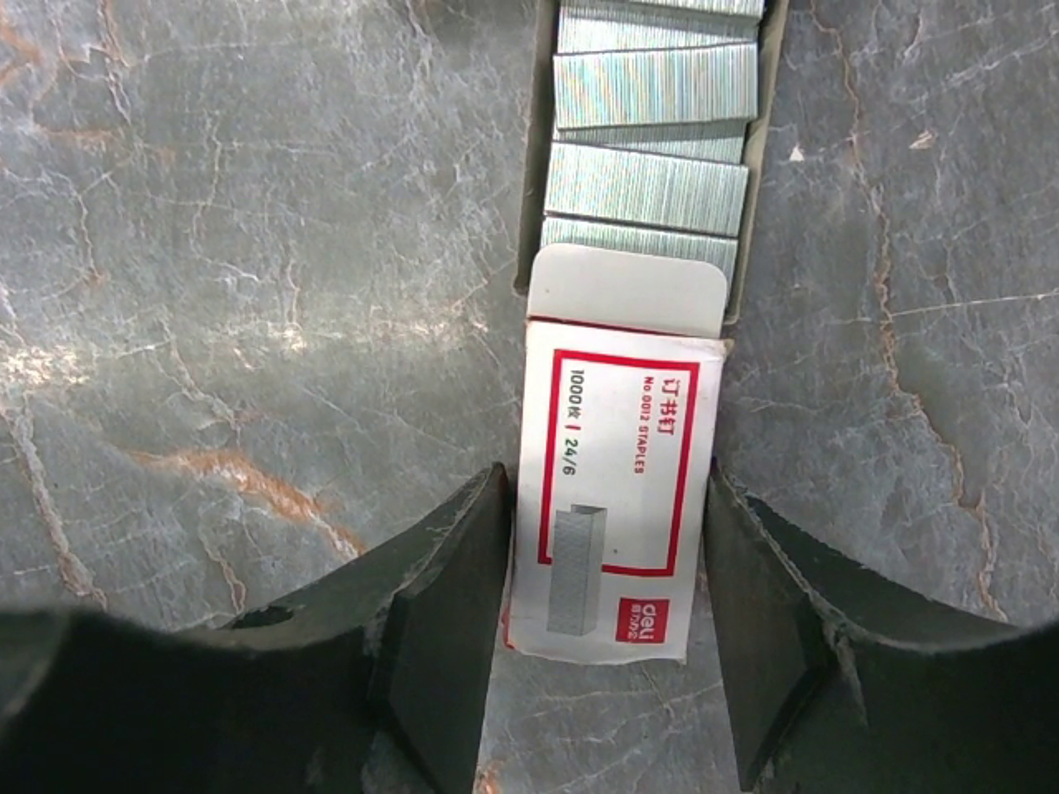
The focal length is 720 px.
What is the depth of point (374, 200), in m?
0.140
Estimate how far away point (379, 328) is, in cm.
14.6
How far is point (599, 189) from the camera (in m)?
0.130
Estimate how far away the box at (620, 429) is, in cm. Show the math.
Actual size ≈ 8.0 cm
Endpoints: (605, 662), (633, 255)
Size in the image = sqrt((633 - 605)^2 + (662 - 255)^2) = 408 px
Distance = focal length * actual size / size in the image = 720 * 8.0 / 408 = 14.1 cm
